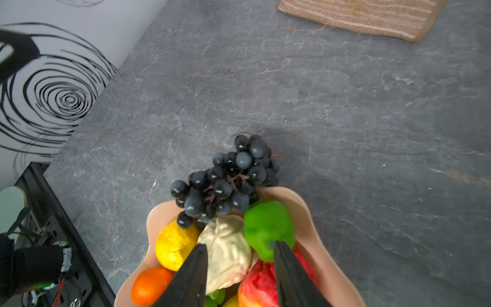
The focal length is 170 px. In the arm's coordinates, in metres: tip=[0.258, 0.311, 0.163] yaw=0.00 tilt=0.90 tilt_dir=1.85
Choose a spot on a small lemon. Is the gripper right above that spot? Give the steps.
Small lemon: at (176, 240)
Spot straight below the gripper: (259, 241)
Gap right in the image ≈ -0.102 m
Gap up in the image ≈ -0.003 m
Image right, in the arm's axes = (cos(yaw), sin(yaw)) = (cos(0.00), sin(0.00)) = (1.000, 0.000)
Image up, in the arm's axes = (-sin(yaw), cos(yaw)) = (0.000, 1.000)
Move = gap right × image right + gap up × image up = -0.102 × (1.000, 0.000) + (-0.003) × (0.000, 1.000) = (-0.102, -0.003) m
Goal = tip + move = (0.258, 0.311) + (-0.102, -0.003) = (0.156, 0.308) m
Distance to move = √((-0.102)² + (-0.003)²) = 0.102 m
Lined up (within 0.02 m)? 0.102 ≥ 0.02, so no
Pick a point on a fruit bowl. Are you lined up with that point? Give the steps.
Fruit bowl: at (338, 290)
Spot straight below the gripper: (259, 241)
Gap right in the image ≈ 0.058 m
Gap up in the image ≈ -0.038 m
Image right, in the arm's axes = (cos(yaw), sin(yaw)) = (cos(0.00), sin(0.00)) = (1.000, 0.000)
Image up, in the arm's axes = (-sin(yaw), cos(yaw)) = (0.000, 1.000)
Move = gap right × image right + gap up × image up = 0.058 × (1.000, 0.000) + (-0.038) × (0.000, 1.000) = (0.058, -0.038) m
Goal = tip + move = (0.258, 0.311) + (0.058, -0.038) = (0.316, 0.273) m
Distance to move = √(0.058² + (-0.038)²) = 0.069 m
Lined up (within 0.02 m)? 0.069 ≥ 0.02, so no
